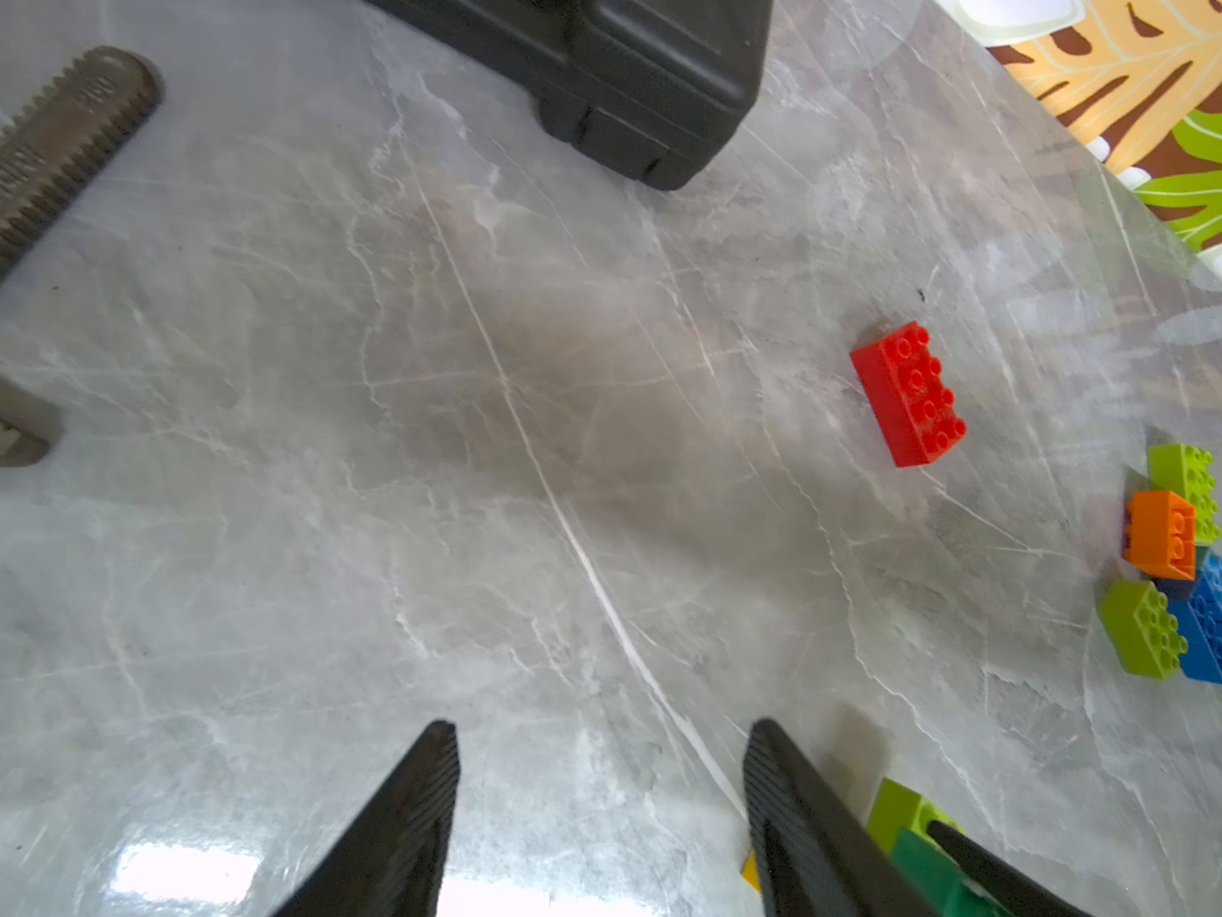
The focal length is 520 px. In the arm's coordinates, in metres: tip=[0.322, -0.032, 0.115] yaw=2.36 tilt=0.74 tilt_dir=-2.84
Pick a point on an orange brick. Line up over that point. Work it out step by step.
Orange brick: at (1158, 514)
Spot straight below the gripper: (489, 655)
Gap right in the image ≈ 0.434 m
Gap up in the image ≈ 0.056 m
Image right, in the arm's axes = (cos(yaw), sin(yaw)) = (cos(2.36), sin(2.36)) = (-0.710, 0.704)
Image up, in the arm's axes = (-sin(yaw), cos(yaw)) = (-0.704, -0.710)
Move = gap right * image right + gap up * image up = 0.434 * (-0.710, 0.704) + 0.056 * (-0.704, -0.710) = (-0.348, 0.266) m
Goal = tip + move = (0.322, -0.032) + (-0.348, 0.266) = (-0.026, 0.234) m
Length of the move = sqrt((-0.348)^2 + 0.266^2) = 0.438 m
Lined up before the move (within 0.02 m)? 0.438 >= 0.02, so no
